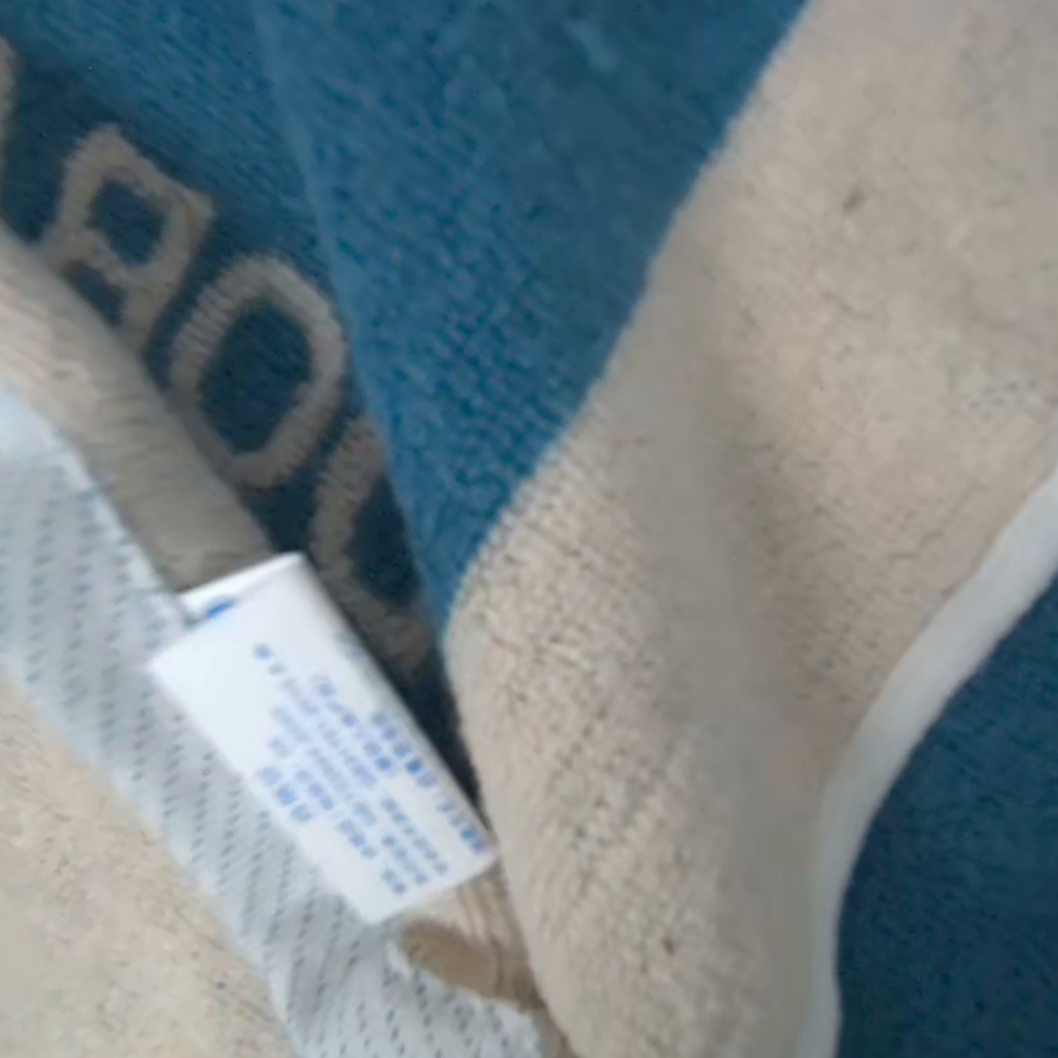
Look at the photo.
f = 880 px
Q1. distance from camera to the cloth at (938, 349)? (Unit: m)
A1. 0.087

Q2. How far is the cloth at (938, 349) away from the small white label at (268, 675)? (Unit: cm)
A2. 7.6

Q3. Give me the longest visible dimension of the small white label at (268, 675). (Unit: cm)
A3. 4.1

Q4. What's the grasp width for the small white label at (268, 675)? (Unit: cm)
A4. 1.9

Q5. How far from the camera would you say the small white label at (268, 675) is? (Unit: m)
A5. 0.097

